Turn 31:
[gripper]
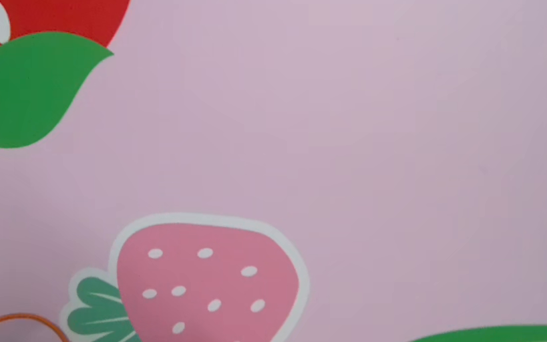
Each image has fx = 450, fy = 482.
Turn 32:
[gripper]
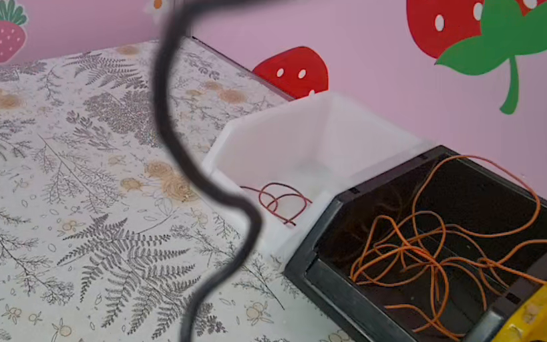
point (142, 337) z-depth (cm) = 30.6
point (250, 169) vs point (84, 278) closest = point (84, 278)
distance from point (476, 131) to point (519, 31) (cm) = 9.7
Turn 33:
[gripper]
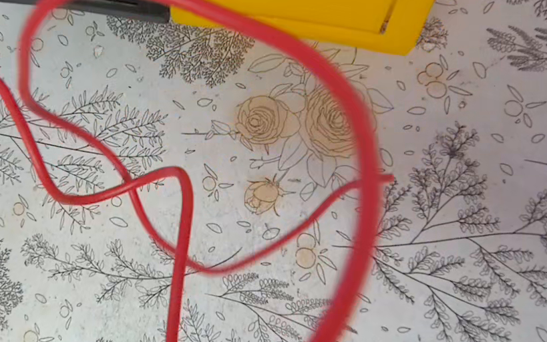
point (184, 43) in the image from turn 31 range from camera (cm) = 15.0
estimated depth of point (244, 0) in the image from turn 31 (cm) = 14.8
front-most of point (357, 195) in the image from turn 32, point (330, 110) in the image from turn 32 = point (357, 195) in the image from turn 32
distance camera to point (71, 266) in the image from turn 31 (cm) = 16.4
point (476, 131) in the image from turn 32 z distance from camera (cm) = 53.5
